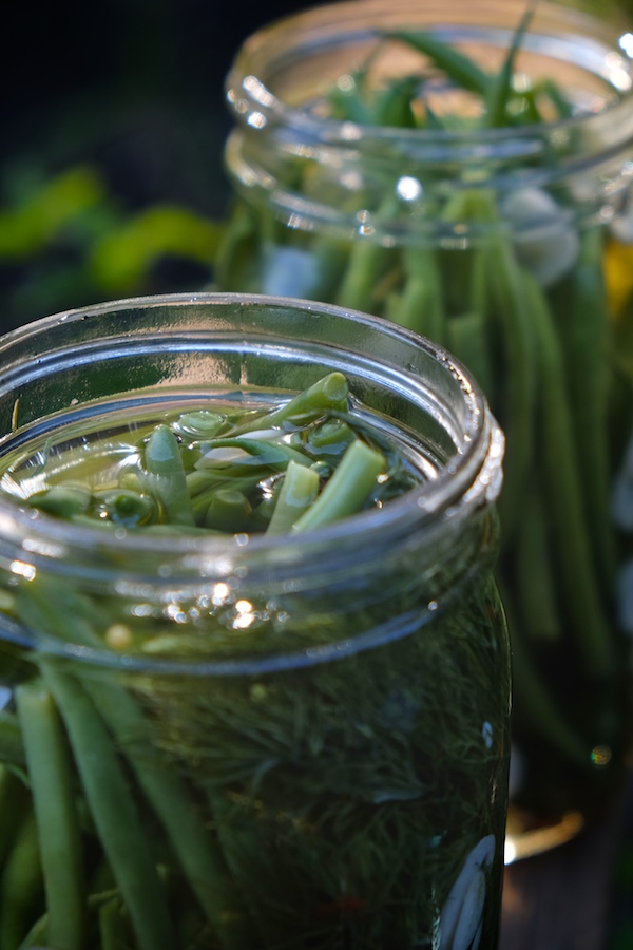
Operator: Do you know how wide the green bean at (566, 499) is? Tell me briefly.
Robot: roughly 0.8 cm
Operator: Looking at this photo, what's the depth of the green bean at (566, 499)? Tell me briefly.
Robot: Close to 43.2 cm.
